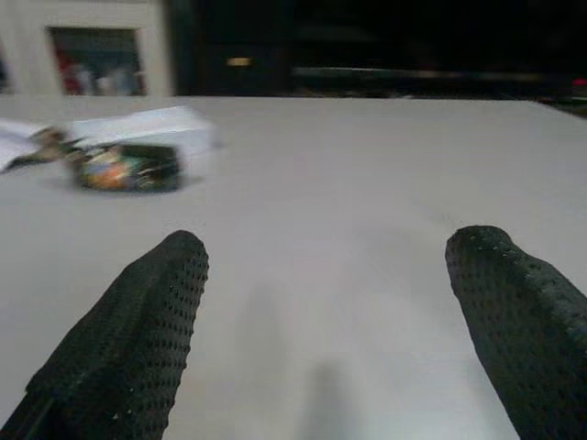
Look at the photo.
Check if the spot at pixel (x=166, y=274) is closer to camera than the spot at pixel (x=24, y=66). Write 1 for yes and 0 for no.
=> 1
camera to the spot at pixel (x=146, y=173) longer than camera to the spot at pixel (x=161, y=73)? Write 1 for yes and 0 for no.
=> 0
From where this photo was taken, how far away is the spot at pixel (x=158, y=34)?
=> 103.9 cm.
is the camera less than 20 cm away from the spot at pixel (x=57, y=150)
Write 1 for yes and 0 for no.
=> 0
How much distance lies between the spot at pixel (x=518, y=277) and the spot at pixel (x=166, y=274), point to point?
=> That's roughly 6.9 cm.
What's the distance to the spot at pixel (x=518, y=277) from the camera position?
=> Roughly 7.1 cm.
